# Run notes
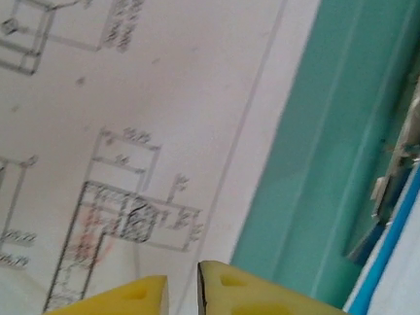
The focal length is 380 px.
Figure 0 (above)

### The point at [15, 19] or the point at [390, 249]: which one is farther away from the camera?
The point at [390, 249] is the more distant one.

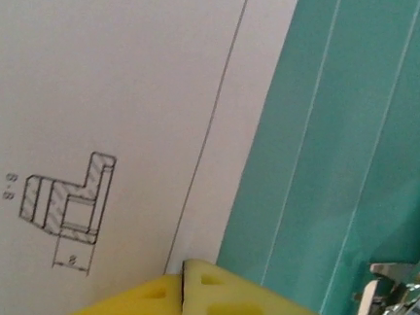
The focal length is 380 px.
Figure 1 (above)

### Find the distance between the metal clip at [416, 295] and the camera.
Roughly 112 mm.

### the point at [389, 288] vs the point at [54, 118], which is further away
The point at [389, 288] is farther.

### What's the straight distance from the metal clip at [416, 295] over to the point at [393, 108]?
About 53 mm apart.

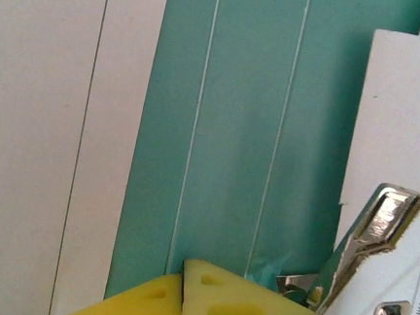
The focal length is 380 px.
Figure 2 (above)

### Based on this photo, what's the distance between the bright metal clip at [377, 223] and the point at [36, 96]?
81 mm or so.

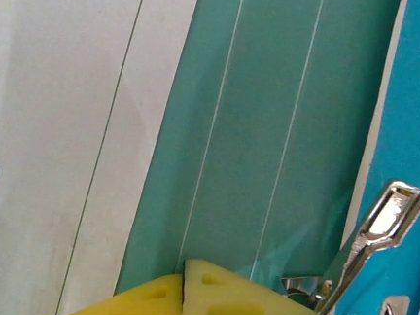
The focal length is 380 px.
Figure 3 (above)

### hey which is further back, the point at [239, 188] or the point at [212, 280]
The point at [239, 188] is farther.

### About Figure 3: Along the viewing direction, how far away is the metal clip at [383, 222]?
Close to 103 mm.

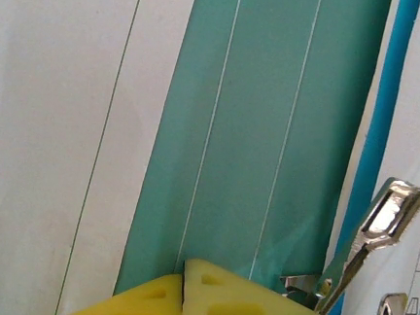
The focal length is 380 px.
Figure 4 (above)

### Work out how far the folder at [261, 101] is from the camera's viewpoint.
Roughly 103 mm.

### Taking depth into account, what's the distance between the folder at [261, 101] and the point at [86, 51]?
That's roughly 47 mm.

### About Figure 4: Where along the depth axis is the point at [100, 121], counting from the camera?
The depth is 88 mm.

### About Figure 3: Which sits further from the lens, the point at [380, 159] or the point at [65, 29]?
It would be the point at [380, 159].

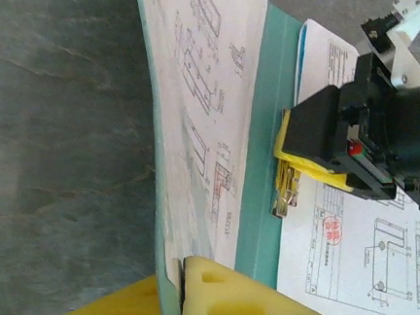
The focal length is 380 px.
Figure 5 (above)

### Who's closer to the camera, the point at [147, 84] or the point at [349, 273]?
That's the point at [147, 84].

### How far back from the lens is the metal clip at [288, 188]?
The camera is 319 mm from the metal clip at [288, 188].

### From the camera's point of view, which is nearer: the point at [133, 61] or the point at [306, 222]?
I'd say the point at [133, 61].

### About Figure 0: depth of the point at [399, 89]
It's roughly 136 mm from the lens.

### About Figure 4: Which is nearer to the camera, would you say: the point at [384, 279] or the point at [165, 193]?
That's the point at [165, 193].

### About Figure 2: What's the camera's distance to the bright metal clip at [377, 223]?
Maybe 90 mm.

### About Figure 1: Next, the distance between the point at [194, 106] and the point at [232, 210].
That's roughly 28 mm.

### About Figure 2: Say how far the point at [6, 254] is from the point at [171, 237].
I'd say 39 mm.

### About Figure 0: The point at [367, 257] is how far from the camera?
Its depth is about 143 mm.

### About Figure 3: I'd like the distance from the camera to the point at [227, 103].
Approximately 103 mm.

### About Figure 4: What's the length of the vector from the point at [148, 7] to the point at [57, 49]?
About 23 mm, straight-line.

